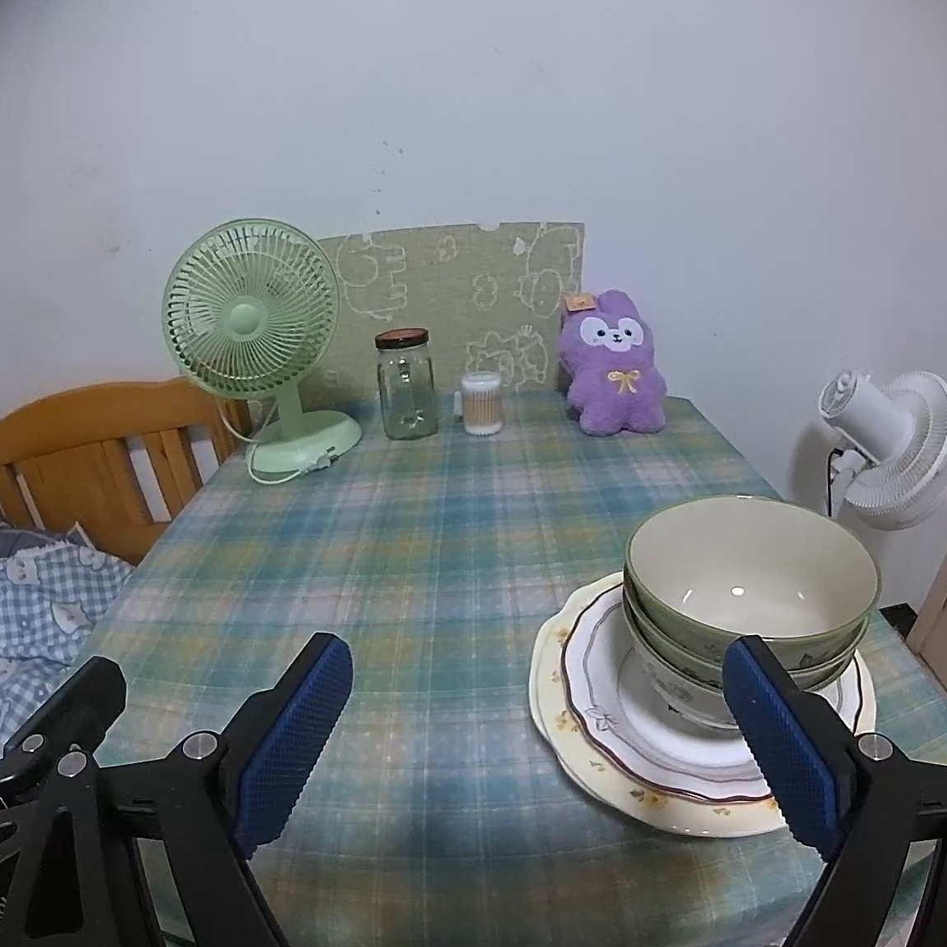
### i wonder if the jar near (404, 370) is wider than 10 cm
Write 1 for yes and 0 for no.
0

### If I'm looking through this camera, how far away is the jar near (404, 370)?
60.9 cm

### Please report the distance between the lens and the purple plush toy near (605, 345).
65.2 cm

